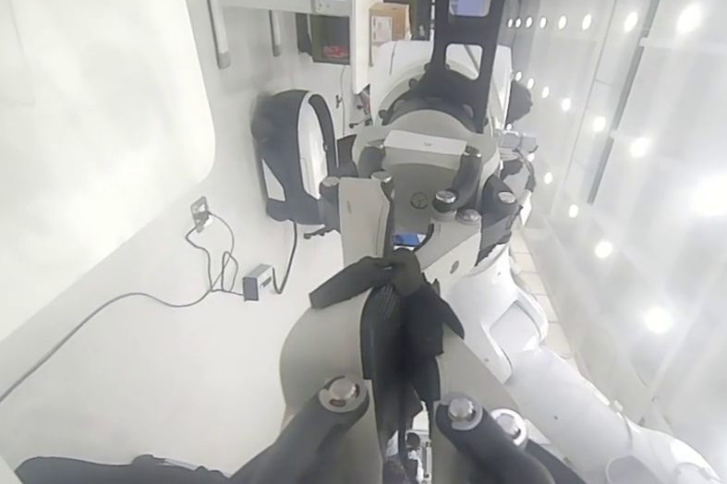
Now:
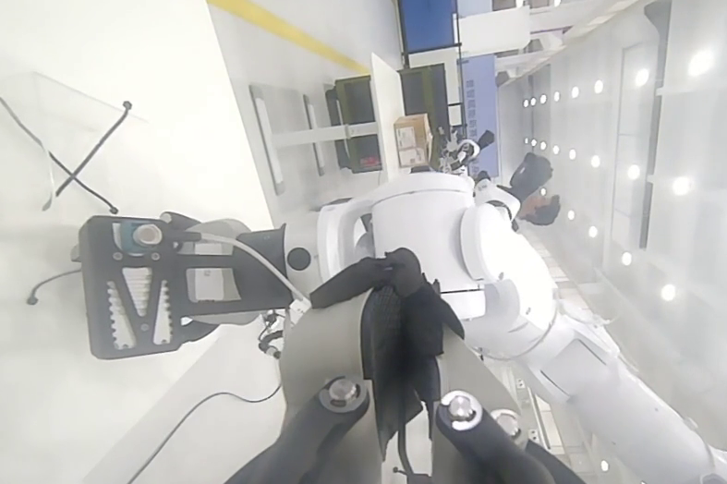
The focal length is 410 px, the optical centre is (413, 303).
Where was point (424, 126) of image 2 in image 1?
[404, 20]
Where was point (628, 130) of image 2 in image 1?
[604, 77]
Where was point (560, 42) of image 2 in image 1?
out of view
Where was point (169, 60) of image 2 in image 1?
out of view
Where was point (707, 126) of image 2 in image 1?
[677, 89]
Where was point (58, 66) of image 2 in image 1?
out of view
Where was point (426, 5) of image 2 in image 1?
out of view
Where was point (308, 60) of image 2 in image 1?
out of view
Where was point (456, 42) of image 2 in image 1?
out of view
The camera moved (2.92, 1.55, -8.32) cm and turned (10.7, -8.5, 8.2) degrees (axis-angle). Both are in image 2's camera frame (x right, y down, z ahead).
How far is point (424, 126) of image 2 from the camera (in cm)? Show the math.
Match in image 1: (404, 20)
Lens distortion: small
Without the rotation = (404, 20) rotated by (-10.7, 8.5, -8.2) degrees = (432, 120)
Parallax in x = 432 - 424 = 8 px, too small to triangulate
Estimated depth ≈ 214.7 cm
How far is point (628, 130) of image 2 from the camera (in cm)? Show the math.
Match in image 1: (604, 77)
Lens distortion: small
Without the rotation = (604, 77) rotated by (-10.7, 8.5, -8.2) degrees = (633, 128)
Parallax in x = 633 - 628 = 5 px, too small to triangulate
Estimated depth ≈ 588.4 cm
